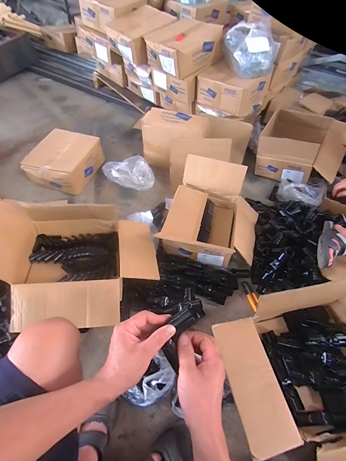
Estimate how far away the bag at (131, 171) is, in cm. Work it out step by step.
Edges: (103, 173), (153, 173)
Actual span ≈ 25.1 cm
Span in pixels = 153 - 103 = 50 px
Focal length ≈ 240 px
Distance from the camera = focal length · actual span / span in pixels = 240 · 25.1 / 50 = 120.5 cm
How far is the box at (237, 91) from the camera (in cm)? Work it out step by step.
Edges: (196, 80), (267, 92)
Actual span ≈ 38.4 cm
Span in pixels = √((267 - 196)² + (92 - 80)²) = 72 px
Distance from the camera = focal length · actual span / span in pixels = 240 · 38.4 / 72 = 128.0 cm
